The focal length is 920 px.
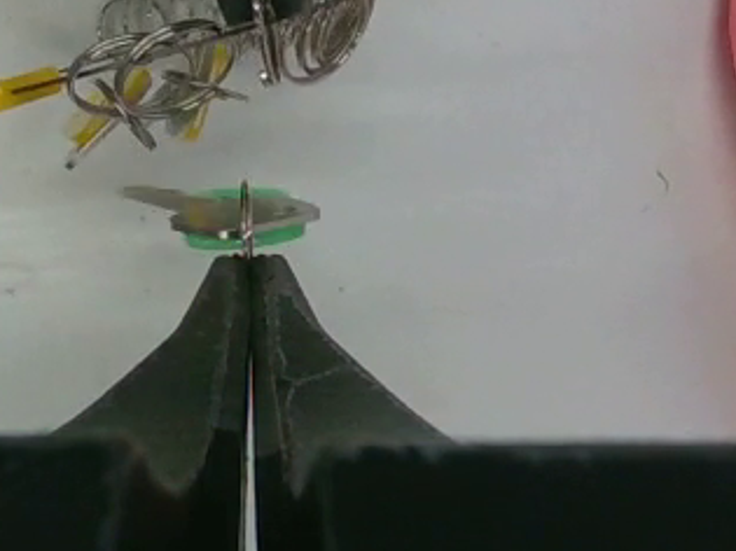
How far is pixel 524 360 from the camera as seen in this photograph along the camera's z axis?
13.69 inches

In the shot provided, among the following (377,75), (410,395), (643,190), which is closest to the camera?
(377,75)

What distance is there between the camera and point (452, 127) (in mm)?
316

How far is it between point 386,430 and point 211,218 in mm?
78

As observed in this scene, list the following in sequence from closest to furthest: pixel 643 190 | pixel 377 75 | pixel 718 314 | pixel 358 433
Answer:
pixel 358 433 → pixel 377 75 → pixel 643 190 → pixel 718 314

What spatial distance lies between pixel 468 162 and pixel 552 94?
41 millimetres

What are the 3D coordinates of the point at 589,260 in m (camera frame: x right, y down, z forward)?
(0.081, -0.007, 0.351)

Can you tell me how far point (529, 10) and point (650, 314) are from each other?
0.128m

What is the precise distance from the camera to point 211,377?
0.094m

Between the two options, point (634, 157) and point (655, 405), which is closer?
point (634, 157)

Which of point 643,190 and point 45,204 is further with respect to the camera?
point 643,190

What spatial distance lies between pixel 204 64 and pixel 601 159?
0.221 metres

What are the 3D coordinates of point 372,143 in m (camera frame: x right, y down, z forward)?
(0.001, -0.044, 0.305)

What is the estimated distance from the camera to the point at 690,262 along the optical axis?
0.372 m

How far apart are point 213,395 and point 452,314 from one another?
0.246m

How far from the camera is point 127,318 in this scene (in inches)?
11.11

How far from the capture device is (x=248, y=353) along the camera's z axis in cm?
10.5

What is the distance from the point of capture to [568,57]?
330mm

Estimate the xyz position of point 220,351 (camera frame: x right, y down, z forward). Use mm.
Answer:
(-16, 8, 101)

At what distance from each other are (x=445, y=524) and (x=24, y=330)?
0.847 ft

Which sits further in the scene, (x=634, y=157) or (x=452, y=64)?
(x=634, y=157)

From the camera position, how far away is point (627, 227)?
1.167ft

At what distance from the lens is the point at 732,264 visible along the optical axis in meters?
0.381
